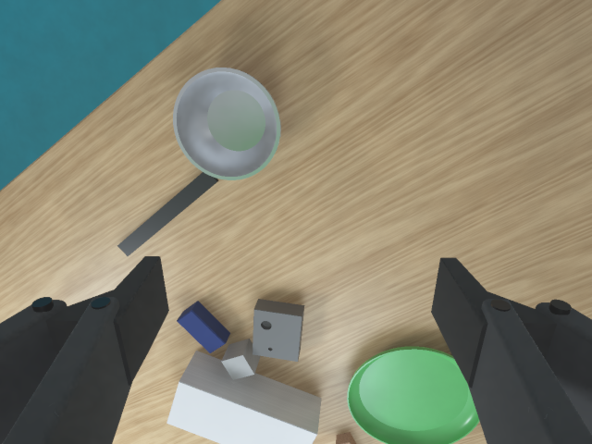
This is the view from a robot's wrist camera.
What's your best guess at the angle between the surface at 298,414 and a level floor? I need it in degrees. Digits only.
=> 90
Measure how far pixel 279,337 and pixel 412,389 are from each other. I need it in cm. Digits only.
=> 18.6
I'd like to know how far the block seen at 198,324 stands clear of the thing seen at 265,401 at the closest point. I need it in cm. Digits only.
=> 2.5
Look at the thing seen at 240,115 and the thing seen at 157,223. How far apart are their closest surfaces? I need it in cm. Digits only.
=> 2.0
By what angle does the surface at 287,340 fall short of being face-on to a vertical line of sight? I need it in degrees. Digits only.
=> 0
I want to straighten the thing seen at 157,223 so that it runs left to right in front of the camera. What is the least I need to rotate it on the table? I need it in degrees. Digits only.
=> 39
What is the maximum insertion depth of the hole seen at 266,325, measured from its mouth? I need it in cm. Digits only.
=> 0.6
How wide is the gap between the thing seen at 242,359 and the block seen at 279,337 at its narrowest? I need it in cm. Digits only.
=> 0.6
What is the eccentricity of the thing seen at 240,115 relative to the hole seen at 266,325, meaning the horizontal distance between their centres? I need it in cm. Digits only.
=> 24.2
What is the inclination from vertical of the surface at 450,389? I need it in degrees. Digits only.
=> 90
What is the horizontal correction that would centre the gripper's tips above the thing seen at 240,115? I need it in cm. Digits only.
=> 10.7
